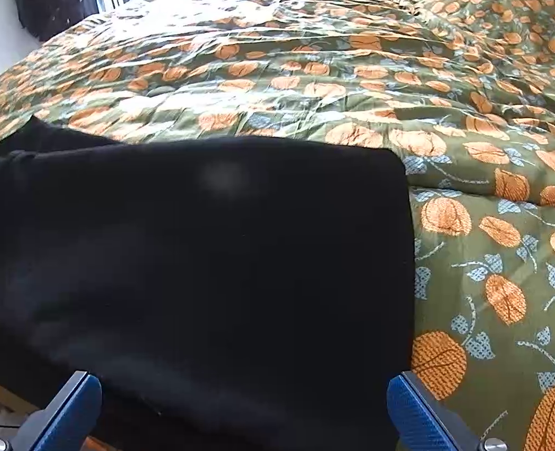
Looking through the camera, point x=307, y=77 is about 38.9cm away.
The direct distance between point x=307, y=77 and point x=0, y=39 works out to 256.7cm.
Seen from the camera, point x=0, y=39 lies at a depth of 152.2cm.
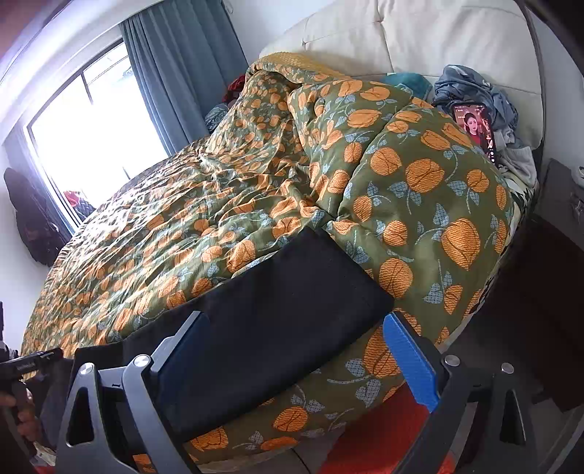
Looking through the camera, point x=155, y=87 is about 146.5cm away.
The direct distance between point x=397, y=343 and point x=258, y=354 works out to 12.3cm.
Seen from the camera, point x=288, y=412 lies at a depth of 14.7cm.
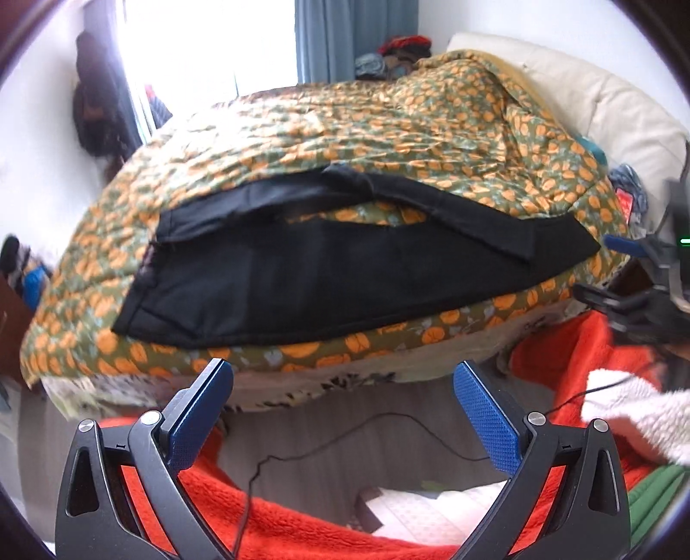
Looking through the camera, point x=473, y=80 is about 81.3cm away.
The direct distance between point x=217, y=294 and point x=473, y=80 works out to 130.4cm.
Seen from the camera, point x=129, y=353 lies at a depth of 28.8cm.
